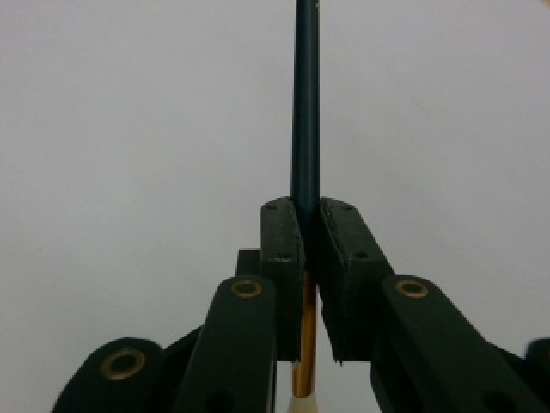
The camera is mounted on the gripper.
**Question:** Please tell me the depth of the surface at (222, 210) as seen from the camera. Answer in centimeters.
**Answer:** Around 21.0 centimeters.

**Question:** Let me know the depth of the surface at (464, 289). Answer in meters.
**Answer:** Around 0.220 meters.

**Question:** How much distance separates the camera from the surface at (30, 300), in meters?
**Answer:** Around 0.180 meters.

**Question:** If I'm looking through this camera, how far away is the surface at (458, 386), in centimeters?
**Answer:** Around 4.9 centimeters.

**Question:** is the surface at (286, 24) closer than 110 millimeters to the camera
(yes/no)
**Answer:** No.

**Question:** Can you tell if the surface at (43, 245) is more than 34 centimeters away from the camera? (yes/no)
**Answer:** No.

